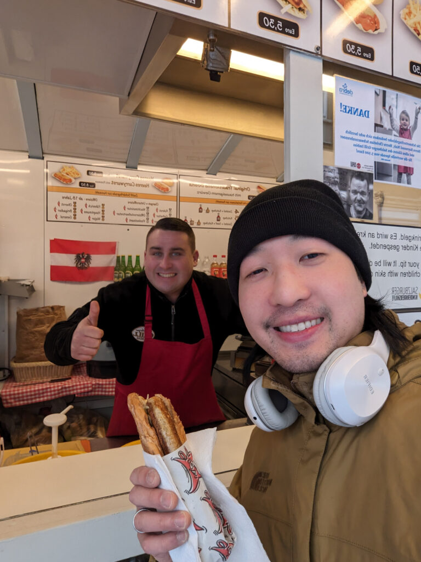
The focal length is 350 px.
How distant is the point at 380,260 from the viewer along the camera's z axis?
1.18 metres

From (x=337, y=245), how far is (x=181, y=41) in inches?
37.4

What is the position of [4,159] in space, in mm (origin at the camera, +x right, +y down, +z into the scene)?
(-2022, -1187, 3391)

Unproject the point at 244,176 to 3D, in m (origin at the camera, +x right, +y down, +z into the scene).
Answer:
(0.42, -1.28, 4.26)

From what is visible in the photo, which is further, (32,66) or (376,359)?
(32,66)

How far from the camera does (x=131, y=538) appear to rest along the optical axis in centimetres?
91

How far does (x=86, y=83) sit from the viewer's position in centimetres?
180

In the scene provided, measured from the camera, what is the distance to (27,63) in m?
1.64

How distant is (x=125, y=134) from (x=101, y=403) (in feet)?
8.37

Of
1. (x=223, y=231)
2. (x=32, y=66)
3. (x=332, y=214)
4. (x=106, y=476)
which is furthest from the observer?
(x=223, y=231)

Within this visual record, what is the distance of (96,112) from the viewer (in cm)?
236

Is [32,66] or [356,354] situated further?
[32,66]

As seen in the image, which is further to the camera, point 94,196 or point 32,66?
point 94,196

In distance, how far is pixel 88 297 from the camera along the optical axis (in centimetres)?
371

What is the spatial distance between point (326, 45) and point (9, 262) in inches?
133

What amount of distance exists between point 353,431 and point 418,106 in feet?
3.96

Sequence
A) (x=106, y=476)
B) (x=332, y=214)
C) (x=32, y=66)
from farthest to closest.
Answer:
(x=32, y=66)
(x=106, y=476)
(x=332, y=214)

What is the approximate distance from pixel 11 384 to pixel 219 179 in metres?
3.05

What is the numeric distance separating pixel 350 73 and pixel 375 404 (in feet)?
3.54

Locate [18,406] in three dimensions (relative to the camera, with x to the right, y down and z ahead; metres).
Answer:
(-1.73, 1.13, 3.11)

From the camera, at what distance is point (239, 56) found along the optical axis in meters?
1.56

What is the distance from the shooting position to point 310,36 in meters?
1.06

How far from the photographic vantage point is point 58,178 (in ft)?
11.7
